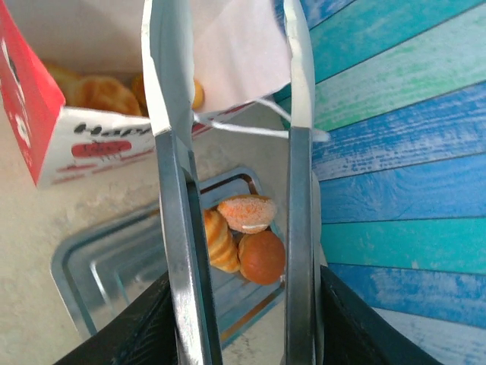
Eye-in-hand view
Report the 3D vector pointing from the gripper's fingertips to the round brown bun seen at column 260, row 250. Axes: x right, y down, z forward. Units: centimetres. (2.8, 8.4, 40.5)
